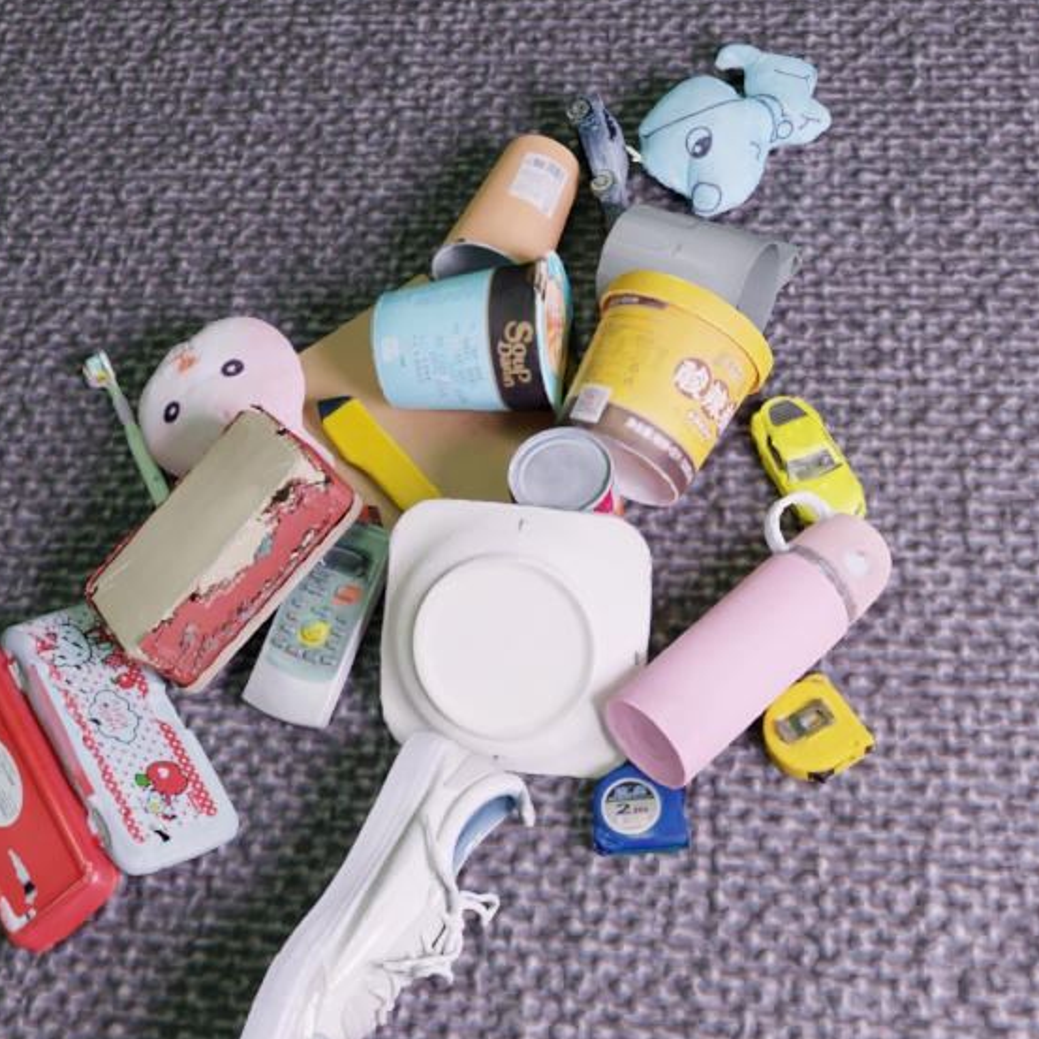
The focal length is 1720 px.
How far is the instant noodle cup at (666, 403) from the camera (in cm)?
111.0
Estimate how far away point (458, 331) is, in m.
1.088
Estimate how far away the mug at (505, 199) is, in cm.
122.2
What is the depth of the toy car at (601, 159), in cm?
125.0
